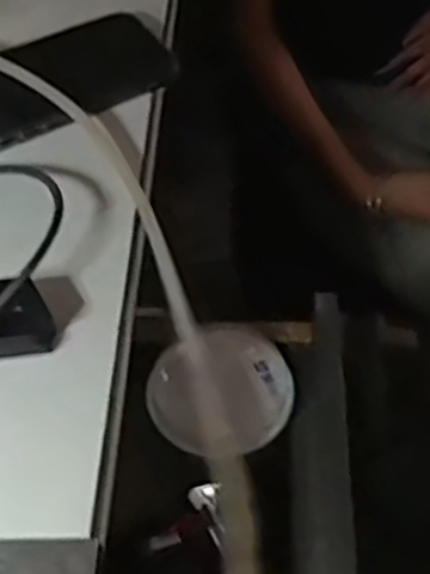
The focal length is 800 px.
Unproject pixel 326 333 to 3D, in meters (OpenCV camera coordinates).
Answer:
(0.069, 0.028, 0.486)

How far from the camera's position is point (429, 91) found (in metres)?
0.841

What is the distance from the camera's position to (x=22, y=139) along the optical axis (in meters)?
0.463

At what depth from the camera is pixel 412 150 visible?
2.654 ft

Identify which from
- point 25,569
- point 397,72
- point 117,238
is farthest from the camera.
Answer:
point 397,72

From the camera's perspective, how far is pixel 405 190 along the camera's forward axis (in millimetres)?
704

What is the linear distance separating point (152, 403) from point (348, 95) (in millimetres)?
515

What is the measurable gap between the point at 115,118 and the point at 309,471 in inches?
9.28

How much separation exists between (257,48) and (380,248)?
0.219 m

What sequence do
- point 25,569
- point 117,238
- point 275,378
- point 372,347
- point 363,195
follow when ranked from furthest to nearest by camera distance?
point 372,347 → point 363,195 → point 275,378 → point 117,238 → point 25,569

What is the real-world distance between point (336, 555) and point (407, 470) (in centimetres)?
68.3

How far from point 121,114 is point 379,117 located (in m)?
0.443

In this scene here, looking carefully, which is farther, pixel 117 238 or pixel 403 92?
pixel 403 92

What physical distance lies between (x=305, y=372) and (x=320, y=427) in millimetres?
39

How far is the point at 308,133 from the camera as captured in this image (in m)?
0.742

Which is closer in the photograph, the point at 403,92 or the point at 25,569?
the point at 25,569

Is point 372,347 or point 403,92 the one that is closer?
point 403,92

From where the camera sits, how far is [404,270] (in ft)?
2.440

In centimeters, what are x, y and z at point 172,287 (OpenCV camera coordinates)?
(-2.1, 0.0, 41.2)

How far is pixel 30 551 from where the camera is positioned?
31.8 cm

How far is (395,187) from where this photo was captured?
705mm

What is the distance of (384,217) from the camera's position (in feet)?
2.400

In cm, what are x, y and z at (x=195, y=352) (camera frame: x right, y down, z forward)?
(-0.9, 3.2, 39.5)
